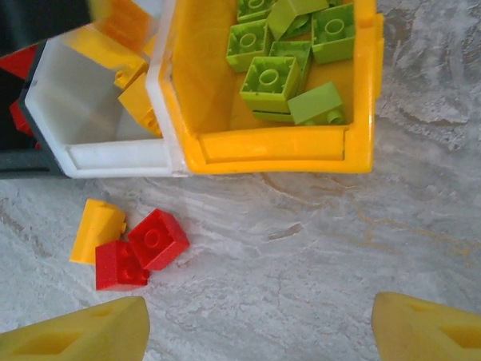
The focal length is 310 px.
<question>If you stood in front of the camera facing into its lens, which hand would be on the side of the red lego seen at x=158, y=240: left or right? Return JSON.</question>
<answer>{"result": "right"}</answer>
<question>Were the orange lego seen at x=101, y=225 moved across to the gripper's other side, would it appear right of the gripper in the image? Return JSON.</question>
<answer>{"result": "yes"}</answer>
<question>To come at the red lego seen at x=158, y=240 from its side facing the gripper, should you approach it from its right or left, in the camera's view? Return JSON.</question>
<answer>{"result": "right"}</answer>
